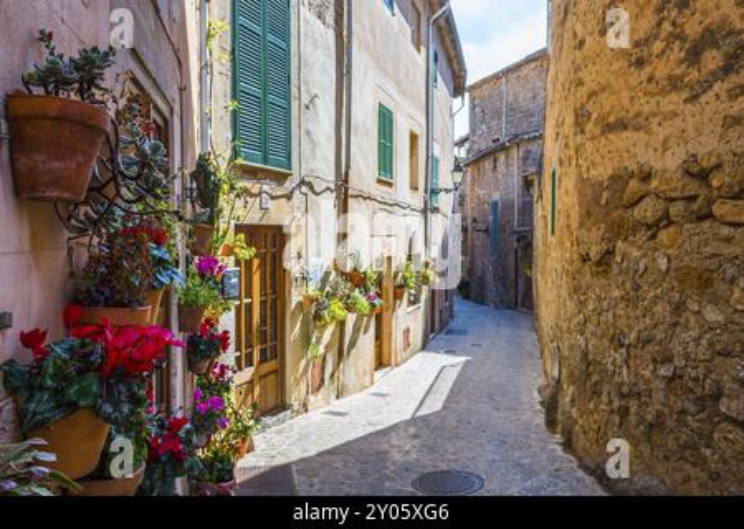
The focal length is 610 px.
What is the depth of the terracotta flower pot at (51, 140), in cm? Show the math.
Edge pixels: (56, 96), (56, 201)
True size ≈ 30.3 cm
Size in pixels = 201 - 96 = 105 px
Depth = focal length × true size / size in pixels = 610 × 30.3 / 105 = 176.0 cm
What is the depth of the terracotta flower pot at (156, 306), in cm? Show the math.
Edge pixels: (158, 288), (152, 324)
True size ≈ 15.5 cm
Size in pixels = √((158 - 152)² + (324 - 288)²) = 36 px
Depth = focal length × true size / size in pixels = 610 × 15.5 / 36 = 262.6 cm
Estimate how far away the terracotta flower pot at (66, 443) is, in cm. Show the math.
Edge pixels: (53, 466), (108, 424)
True size ≈ 20.6 cm
Size in pixels = √((108 - 53)² + (466 - 424)²) = 69 px
Depth = focal length × true size / size in pixels = 610 × 20.6 / 69 = 182.1 cm
